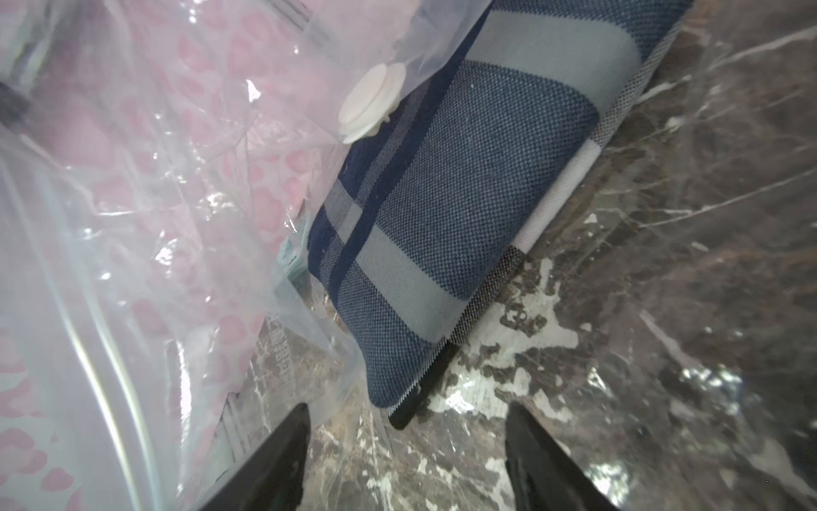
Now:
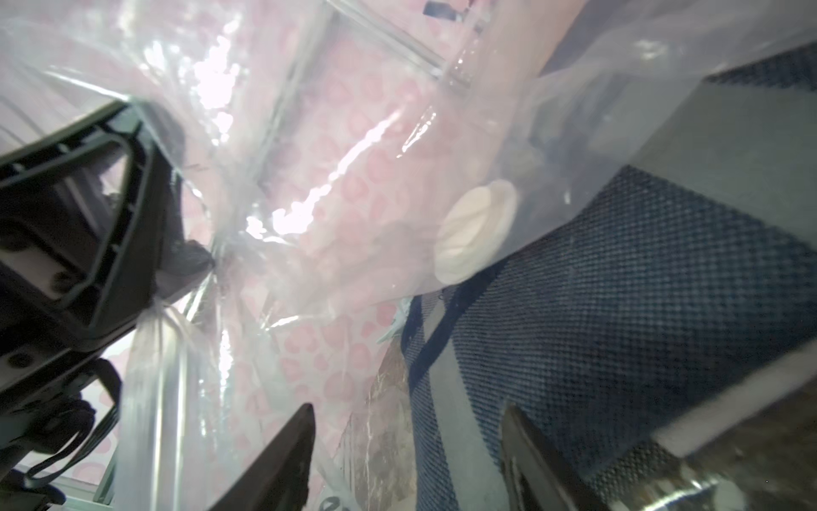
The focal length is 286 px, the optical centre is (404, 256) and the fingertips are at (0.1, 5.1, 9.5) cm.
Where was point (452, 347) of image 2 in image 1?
[378, 229]
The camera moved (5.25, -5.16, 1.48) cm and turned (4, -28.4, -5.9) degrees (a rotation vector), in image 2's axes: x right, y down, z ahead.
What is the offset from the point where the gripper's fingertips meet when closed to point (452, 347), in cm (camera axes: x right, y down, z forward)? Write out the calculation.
Same point in image 1: (378, 229)
Lens distortion: small, but non-square pixels can throw off triangulation
Depth ≈ 17.3 cm
Right of the camera ≈ 2.9 cm
Down from the camera ≈ 5.1 cm
From the fingertips = (right, down, depth) − fingertips = (2.9, 5.1, 17.3) − (0.1, 5.1, 9.5) = (2.8, 0.0, 7.8) cm
Between the fingers? no
